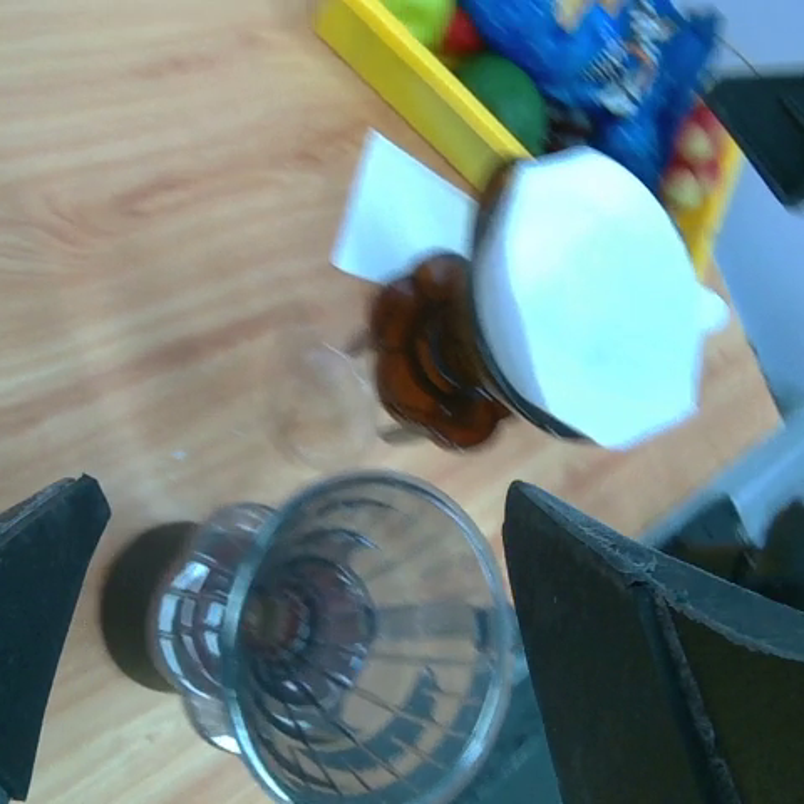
* **gripper lateral delta to the yellow tray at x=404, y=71 (cm):** right 7
* **TCP to the yellow tray along tool axis (cm):** 42
